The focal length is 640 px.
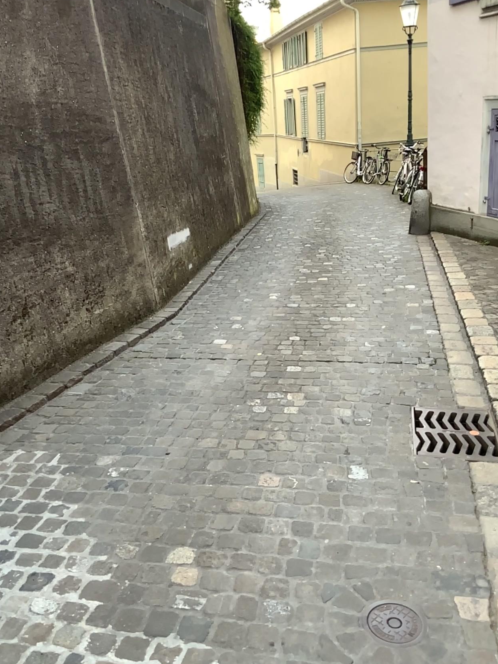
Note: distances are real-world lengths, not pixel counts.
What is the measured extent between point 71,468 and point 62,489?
0.18m

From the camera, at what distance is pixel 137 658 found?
6.03ft

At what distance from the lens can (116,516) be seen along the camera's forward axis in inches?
99.1

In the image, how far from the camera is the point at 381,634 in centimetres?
190

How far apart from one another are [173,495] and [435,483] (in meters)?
1.07

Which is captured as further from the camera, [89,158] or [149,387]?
[89,158]

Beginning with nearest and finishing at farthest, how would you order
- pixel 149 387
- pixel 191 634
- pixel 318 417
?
pixel 191 634 → pixel 318 417 → pixel 149 387

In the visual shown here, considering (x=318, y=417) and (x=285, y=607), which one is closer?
(x=285, y=607)

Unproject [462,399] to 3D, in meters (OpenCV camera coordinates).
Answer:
(1.14, 0.36, 3.43)

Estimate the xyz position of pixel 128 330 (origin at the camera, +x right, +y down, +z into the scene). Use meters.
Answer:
(-0.92, -0.01, 4.88)

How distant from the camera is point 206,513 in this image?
2515 millimetres

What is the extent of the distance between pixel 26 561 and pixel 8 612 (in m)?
0.25

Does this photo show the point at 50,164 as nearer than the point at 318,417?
No

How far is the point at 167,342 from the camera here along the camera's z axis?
15.0 ft

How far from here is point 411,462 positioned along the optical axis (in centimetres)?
282

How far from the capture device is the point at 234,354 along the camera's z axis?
14.0ft

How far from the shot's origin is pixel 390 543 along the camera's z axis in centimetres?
229

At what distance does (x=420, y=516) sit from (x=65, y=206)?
2961mm

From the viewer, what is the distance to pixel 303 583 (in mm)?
2119

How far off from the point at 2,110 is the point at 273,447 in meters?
2.46

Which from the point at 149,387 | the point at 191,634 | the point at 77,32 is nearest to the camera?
the point at 191,634

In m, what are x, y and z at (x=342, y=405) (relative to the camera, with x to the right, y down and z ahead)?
(0.50, 0.39, 3.42)

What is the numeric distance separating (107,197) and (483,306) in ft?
9.72
